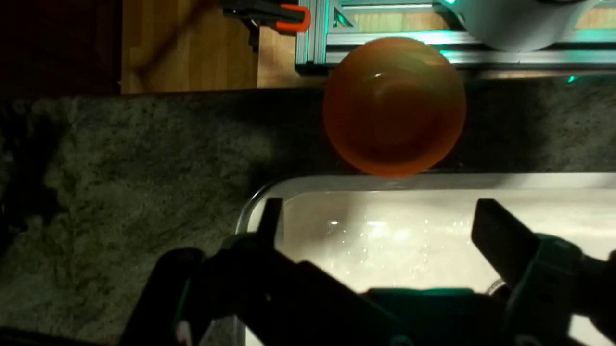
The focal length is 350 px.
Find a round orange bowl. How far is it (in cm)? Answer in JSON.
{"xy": [394, 107], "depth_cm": 34.2}
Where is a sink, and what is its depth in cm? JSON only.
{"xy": [505, 180], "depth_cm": 34.0}
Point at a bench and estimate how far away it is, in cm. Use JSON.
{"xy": [144, 191], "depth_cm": 39.0}
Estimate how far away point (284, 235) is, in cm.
39.0
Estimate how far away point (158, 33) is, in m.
1.475
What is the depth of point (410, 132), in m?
0.339
